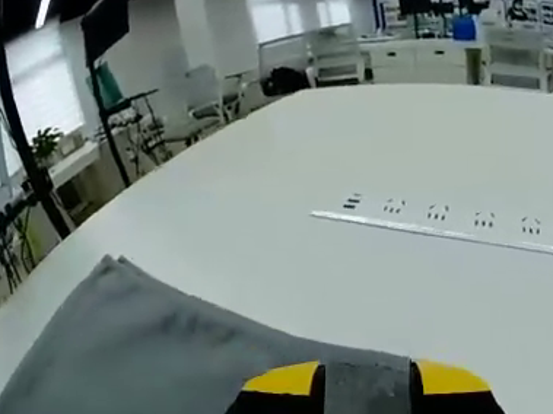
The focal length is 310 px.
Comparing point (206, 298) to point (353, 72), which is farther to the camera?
point (353, 72)

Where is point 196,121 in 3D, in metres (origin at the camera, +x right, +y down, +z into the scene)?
(-0.828, -0.835, 2.932)

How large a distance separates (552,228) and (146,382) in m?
0.34

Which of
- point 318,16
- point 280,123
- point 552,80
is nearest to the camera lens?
point 280,123

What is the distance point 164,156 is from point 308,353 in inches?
116.57

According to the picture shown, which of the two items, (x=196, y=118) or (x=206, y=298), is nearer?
(x=206, y=298)

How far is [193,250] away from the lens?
310mm

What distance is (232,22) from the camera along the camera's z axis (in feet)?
12.18

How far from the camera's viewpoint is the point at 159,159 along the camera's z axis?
2.75 meters

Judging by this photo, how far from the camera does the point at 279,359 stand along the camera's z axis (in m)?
0.17

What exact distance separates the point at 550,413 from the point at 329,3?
22.004 ft

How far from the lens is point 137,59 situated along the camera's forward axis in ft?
12.31

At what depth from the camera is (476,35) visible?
2.12 metres

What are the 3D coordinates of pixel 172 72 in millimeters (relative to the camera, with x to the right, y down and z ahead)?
(-1657, -1982, 4153)

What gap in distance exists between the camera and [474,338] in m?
0.14

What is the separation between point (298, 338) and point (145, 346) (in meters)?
0.13

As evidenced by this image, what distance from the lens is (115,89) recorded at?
1.42m
